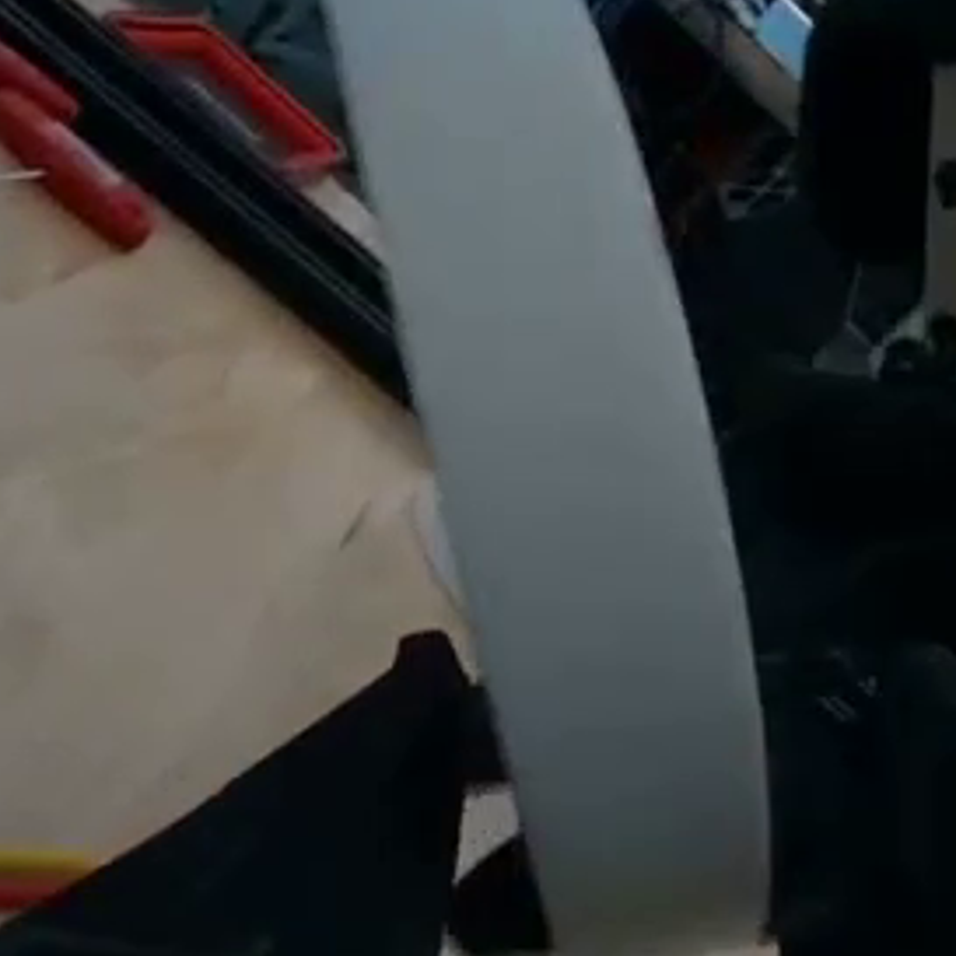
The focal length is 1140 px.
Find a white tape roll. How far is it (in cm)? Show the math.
Pixel: (534, 288)
Opposite edges: (435, 455), (698, 394)
Span in pixels = √((698 − 435)² + (455 − 394)²) = 270 px
Physical span ≈ 1.9 cm
Distance from the camera = focal length × physical span ÷ span in pixels = 1140 × 1.9 ÷ 270 = 8.0 cm
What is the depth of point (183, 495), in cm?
35.6
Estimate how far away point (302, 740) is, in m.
0.083
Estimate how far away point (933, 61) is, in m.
0.144
